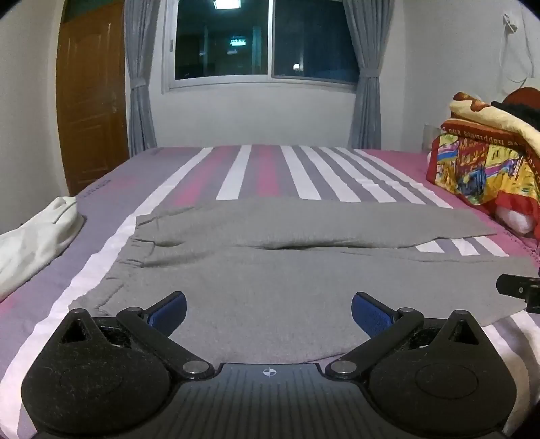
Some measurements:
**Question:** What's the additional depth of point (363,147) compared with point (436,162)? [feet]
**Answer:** 3.5 ft

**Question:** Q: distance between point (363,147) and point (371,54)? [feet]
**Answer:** 2.8 ft

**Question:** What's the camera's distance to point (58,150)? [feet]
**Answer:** 5.7 ft

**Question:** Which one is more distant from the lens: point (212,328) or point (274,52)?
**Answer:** point (274,52)

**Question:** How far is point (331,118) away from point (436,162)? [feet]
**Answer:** 4.2 ft

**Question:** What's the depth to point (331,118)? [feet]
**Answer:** 6.4 ft

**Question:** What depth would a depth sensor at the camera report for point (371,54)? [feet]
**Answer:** 5.2 ft

